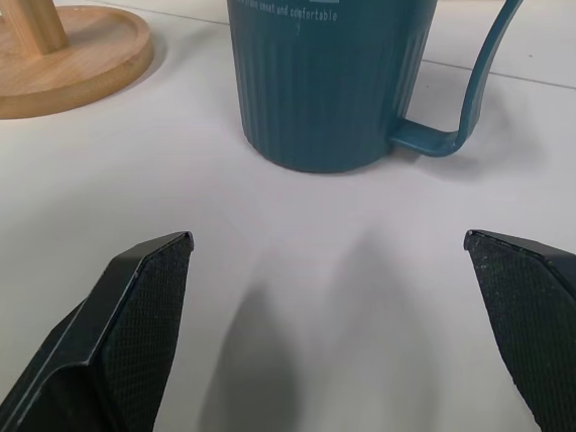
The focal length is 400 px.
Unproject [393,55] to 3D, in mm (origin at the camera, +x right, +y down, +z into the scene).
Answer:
(36, -55, 137)

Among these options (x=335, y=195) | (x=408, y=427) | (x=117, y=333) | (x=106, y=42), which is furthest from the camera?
(x=106, y=42)

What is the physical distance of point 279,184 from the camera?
17.0cm

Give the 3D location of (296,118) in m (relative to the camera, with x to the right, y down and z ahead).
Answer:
(0.003, -0.037, 0.153)

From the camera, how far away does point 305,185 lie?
169 mm

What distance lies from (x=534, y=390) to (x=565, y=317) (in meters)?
0.017

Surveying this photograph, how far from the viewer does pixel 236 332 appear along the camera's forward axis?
0.391 ft

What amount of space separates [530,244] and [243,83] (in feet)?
0.399

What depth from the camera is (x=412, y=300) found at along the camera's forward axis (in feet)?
0.418

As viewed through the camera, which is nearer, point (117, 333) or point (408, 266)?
point (117, 333)

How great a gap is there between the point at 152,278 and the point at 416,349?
0.080m

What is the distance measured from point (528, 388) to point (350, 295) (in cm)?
6.0

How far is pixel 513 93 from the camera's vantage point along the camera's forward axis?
8.45 inches

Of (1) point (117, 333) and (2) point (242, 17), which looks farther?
(2) point (242, 17)

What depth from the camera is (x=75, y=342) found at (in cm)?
5.8

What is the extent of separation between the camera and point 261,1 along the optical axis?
5.03 inches

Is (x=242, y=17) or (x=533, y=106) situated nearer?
(x=242, y=17)

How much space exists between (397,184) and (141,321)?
0.127 metres

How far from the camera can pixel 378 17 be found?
0.406 ft

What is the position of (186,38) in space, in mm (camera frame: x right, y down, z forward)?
(-72, -126, 281)

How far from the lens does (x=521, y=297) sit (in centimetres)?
7.9

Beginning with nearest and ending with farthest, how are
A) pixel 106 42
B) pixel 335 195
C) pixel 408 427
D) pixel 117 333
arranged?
pixel 117 333 < pixel 408 427 < pixel 335 195 < pixel 106 42

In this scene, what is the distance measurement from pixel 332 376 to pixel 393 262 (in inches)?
1.85
